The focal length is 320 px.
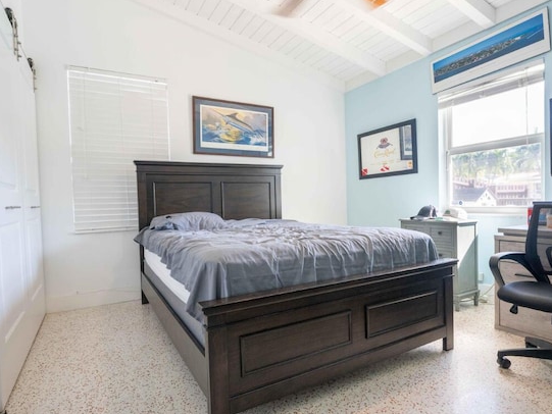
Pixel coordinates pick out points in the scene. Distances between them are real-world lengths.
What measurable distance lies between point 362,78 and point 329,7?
124cm

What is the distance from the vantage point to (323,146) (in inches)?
176

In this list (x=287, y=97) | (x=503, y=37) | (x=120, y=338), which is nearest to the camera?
(x=120, y=338)

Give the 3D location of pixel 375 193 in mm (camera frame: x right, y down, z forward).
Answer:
(1314, -181, 4189)

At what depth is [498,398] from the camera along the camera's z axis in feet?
5.14

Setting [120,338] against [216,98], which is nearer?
[120,338]

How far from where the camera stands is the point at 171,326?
1885 mm

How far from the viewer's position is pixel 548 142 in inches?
102

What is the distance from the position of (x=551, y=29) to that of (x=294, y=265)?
112 inches

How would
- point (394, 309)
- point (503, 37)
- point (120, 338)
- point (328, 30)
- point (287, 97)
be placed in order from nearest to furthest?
1. point (394, 309)
2. point (120, 338)
3. point (503, 37)
4. point (328, 30)
5. point (287, 97)

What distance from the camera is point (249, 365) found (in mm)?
1387

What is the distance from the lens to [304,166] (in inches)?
170

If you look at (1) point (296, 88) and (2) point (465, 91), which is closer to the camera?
(2) point (465, 91)

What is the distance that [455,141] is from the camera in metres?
3.41

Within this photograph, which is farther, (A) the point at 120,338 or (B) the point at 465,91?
(B) the point at 465,91

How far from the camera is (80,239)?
10.1 ft

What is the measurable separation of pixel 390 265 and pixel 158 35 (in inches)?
129

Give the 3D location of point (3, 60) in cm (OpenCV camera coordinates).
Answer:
(-160, -86, 183)

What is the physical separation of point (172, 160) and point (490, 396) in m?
3.25

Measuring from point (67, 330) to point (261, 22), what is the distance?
3589mm

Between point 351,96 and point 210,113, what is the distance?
6.76 feet

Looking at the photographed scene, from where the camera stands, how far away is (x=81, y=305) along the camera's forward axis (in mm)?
3043

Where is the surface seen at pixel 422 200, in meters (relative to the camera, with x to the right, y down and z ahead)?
(1.65, -0.07, 3.60)
